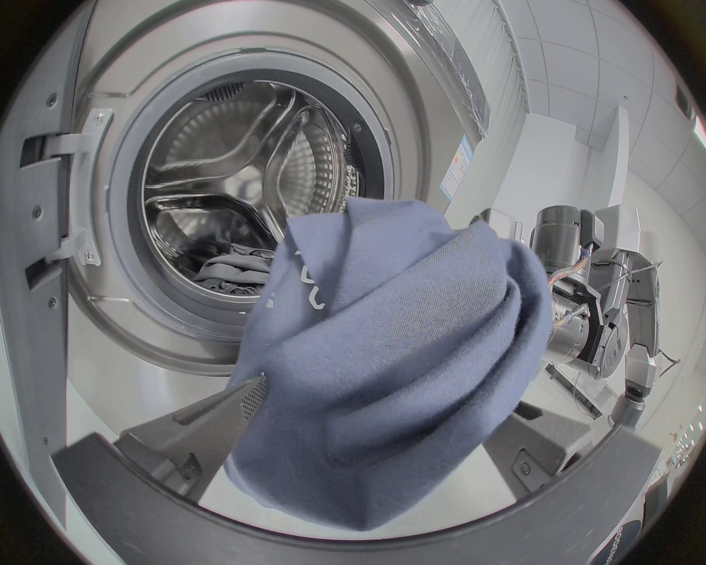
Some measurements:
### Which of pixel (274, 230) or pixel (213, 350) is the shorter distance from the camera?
pixel (213, 350)

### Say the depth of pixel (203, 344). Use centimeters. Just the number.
19.4

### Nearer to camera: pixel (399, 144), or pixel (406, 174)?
pixel (399, 144)

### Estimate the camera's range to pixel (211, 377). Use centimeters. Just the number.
22.4

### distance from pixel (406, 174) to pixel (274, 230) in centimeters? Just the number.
36.2

